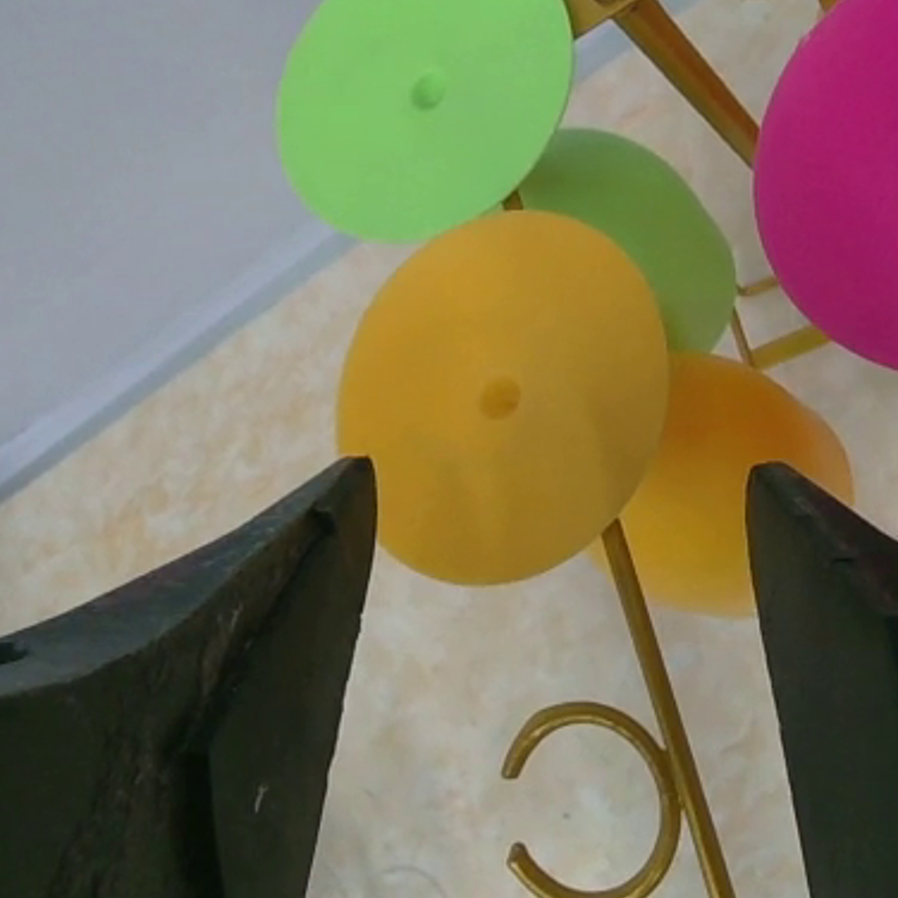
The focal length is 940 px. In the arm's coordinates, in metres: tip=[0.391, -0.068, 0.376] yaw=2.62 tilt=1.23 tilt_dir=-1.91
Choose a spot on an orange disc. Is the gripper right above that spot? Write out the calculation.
Orange disc: pixel (505, 368)
Where the gripper would land: (620, 498)
Gap right in the image: about -0.025 m
Gap up in the image: about 0.027 m
Image right, in the arm's axes = (cos(yaw), sin(yaw)) = (cos(2.62), sin(2.62)) = (-0.867, 0.498)
Image up, in the arm's axes = (-sin(yaw), cos(yaw)) = (-0.498, -0.867)
Move = gap right * image right + gap up * image up = -0.025 * (-0.867, 0.498) + 0.027 * (-0.498, -0.867) = (0.008, -0.036) m
Goal = tip + move = (0.391, -0.068) + (0.008, -0.036) = (0.399, -0.104) m
Length of the move = sqrt(0.008^2 + (-0.036)^2) = 0.037 m
Lined up (within 0.02 m)? 0.037 >= 0.02, so no
